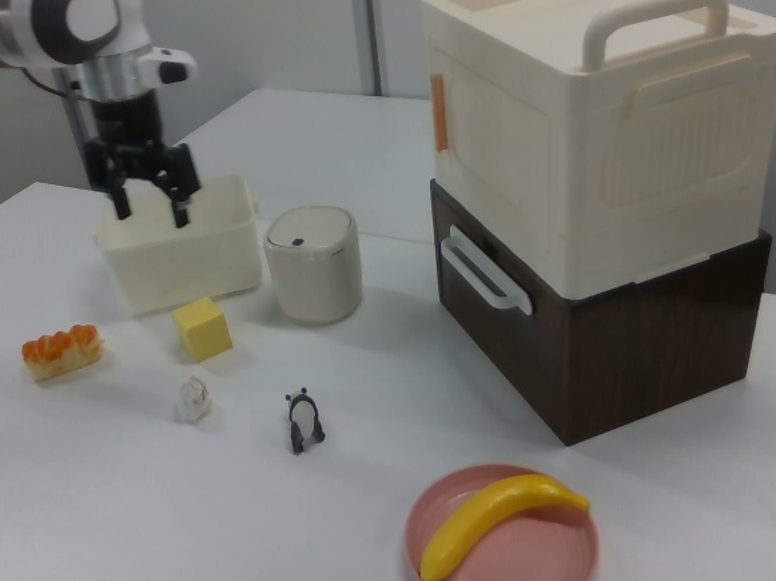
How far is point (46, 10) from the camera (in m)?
0.766
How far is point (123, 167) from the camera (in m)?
0.976
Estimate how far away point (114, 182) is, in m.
0.990
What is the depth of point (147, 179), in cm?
97.1
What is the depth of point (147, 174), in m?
0.957
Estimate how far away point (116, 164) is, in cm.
96.9
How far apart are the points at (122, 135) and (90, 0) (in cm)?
16.7
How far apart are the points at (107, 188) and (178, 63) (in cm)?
19.5
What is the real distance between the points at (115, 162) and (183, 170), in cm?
9.1
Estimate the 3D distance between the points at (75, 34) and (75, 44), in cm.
1.0
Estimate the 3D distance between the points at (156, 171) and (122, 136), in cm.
6.1
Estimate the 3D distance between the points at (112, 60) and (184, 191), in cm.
16.5
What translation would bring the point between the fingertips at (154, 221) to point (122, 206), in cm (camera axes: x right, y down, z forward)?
-4.2, -1.9, 0.8
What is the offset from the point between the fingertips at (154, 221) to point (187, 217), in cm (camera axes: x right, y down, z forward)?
4.7, -0.3, -2.8
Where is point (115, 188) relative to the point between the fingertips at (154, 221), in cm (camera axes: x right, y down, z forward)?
-4.7, -4.0, -0.5
